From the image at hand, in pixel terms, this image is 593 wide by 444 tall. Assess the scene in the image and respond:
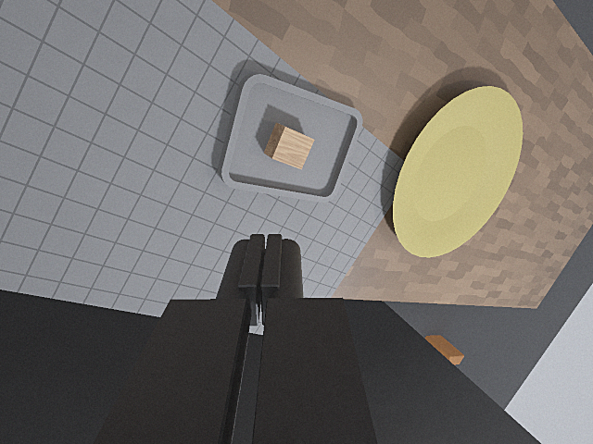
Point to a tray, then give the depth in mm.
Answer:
[296,113], 375 mm

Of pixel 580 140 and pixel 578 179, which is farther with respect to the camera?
pixel 578 179

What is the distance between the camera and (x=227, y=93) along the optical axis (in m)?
0.335

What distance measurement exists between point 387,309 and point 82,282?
1.213 m

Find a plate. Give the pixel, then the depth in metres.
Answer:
(458,171), 0.547 metres

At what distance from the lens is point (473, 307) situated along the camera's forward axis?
100.83 inches

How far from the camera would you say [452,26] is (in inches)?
16.86

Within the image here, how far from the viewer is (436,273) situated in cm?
65.4

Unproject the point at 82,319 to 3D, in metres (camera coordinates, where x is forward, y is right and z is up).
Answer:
(0.726, -0.448, -0.204)

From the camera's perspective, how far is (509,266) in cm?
78.8

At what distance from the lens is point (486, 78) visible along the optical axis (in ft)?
1.625

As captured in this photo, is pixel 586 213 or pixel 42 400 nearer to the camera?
pixel 42 400

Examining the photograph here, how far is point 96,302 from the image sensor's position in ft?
1.190

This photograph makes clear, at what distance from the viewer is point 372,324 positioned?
3.966ft

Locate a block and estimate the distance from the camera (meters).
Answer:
[288,146], 0.362 meters

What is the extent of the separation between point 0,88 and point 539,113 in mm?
721

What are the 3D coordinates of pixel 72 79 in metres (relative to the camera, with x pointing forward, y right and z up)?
(0.275, -0.177, 0.113)

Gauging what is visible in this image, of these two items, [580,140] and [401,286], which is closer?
[401,286]

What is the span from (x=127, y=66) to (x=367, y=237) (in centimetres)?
36.9

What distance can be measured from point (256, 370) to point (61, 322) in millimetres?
412
